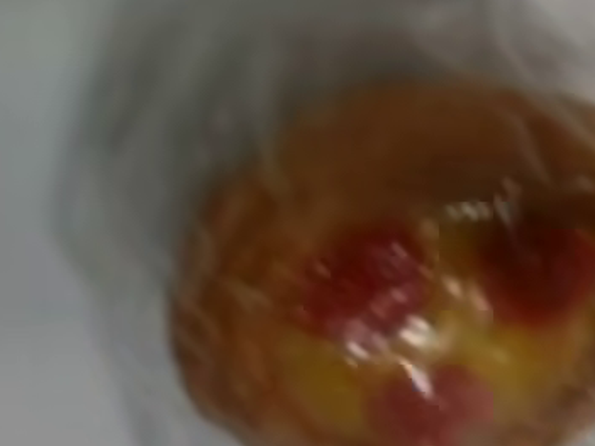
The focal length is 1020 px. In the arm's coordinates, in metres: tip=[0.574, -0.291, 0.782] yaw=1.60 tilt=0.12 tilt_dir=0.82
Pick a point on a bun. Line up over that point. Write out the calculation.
Bun: at (436, 282)
Spot straight below the gripper: (243, 308)
Error right in the picture ≈ 0.024 m
Error up in the picture ≈ 0.004 m
Picture right, in the arm's axes = (cos(yaw), sin(yaw)) = (cos(1.60), sin(1.60)) = (-0.029, 1.000)
Picture up, in the arm's axes = (-sin(yaw), cos(yaw)) = (-1.000, -0.029)
Move = error right · picture right + error up · picture up = 0.024 · (-0.029, 1.000) + 0.004 · (-1.000, -0.029) = (-0.005, 0.024) m
Goal = tip + move = (0.574, -0.291) + (-0.005, 0.024) = (0.569, -0.267) m
Length of the move = √((-0.005)² + 0.024²) = 0.025 m
Already lined up (within 0.02 m)? 0.025 ≥ 0.02, so no
